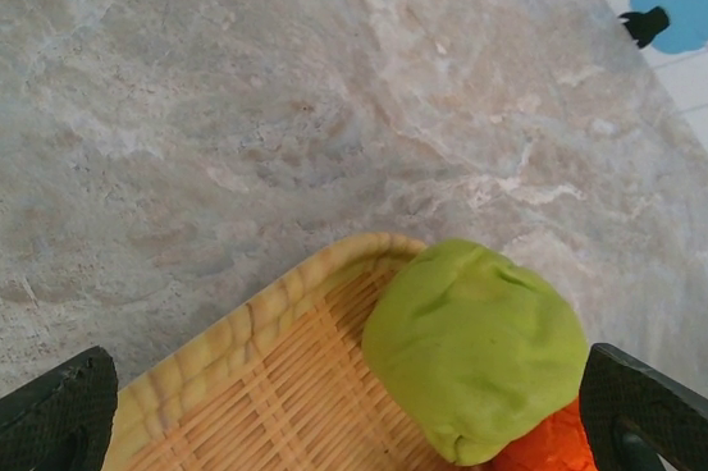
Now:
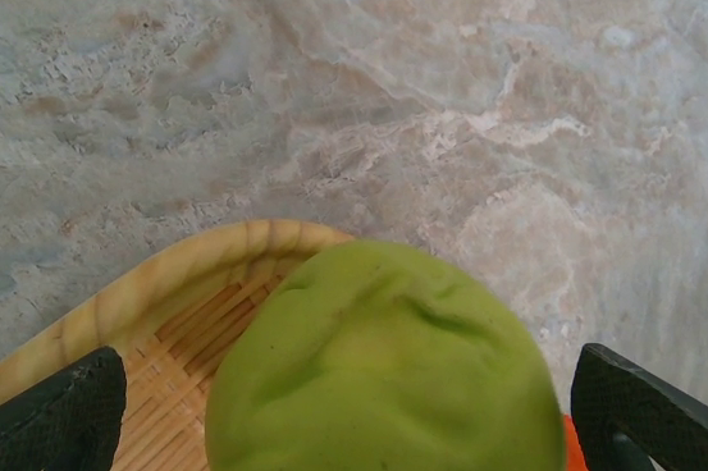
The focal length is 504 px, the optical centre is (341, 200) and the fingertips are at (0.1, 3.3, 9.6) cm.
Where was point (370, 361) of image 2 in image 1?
[477, 296]
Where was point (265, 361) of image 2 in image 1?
[416, 296]
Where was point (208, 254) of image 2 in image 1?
[357, 248]
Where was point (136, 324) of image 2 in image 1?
[319, 287]
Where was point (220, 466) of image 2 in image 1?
[394, 352]
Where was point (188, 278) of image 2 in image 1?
[347, 262]
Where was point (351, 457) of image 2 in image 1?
[474, 338]
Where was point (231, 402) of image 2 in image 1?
[396, 319]
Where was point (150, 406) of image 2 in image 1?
[316, 347]
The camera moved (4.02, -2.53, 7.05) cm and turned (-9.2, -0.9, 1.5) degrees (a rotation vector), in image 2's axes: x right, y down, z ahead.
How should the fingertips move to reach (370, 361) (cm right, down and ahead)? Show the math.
Same point in image 1: (477, 296)
Lens distortion: small
Without the rotation = (477, 296) rotated by (9.2, 0.9, -1.5) degrees = (485, 211)
Parallax in y = 211 − 361 = -150 px
Pixels from centre = 211 − 200 = 11 px
Depth = (focal length × move down − pixels from centre × move ahead) ÷ parallax = (504 × (-2.53) − 11 × 7.05) ÷ (-150) = (-1275.12 − 77.55) ÷ (-150) = -1352.67 ÷ (-150) = 9.0 cm
Right of the camera = (x − centre x) × depth ÷ focal length = (370 − 341) × 9.0 ÷ 504 = 0.5 cm
Down from the camera = (y − centre y) × depth ÷ focal length = (361 − 200) × 9.0 ÷ 504 = 2.9 cm
From the fingertips = (right, down, depth) − fingertips = (0.5, 2.9, 9.0) − (0.1, 3.3, 9.6) = (0.4, -0.4, -0.6) cm
Would the fingertips close on that exact spot? yes
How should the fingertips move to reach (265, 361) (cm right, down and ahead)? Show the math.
Same point in image 1: (416, 296)
Lens distortion: small
Without the rotation = (416, 296) rotated by (9.2, 0.9, -1.5) degrees = (424, 212)
Parallax in x = 424 − 265 = 159 px
Pixels from centre = 424 − 341 = 83 px
Depth = (focal length × move right − pixels from centre × move ahead) ÷ parallax = (504 × 4.02 − 83 × 7.05) ÷ 159 = (2026.08 − 585.15) ÷ 159 = 1440.93 ÷ 159 = 9.1 cm
Right of the camera = (x − centre x) × depth ÷ focal length = (265 − 341) × 9.1 ÷ 504 = -1.4 cm
Down from the camera = (y − centre y) × depth ÷ focal length = (361 − 200) × 9.1 ÷ 504 = 2.9 cm
From the fingertips = (right, down, depth) − fingertips = (-1.4, 2.9, 9.1) − (0.1, 3.3, 9.6) = (-1.5, -0.4, -0.5) cm
Would the fingertips close on that exact spot? yes
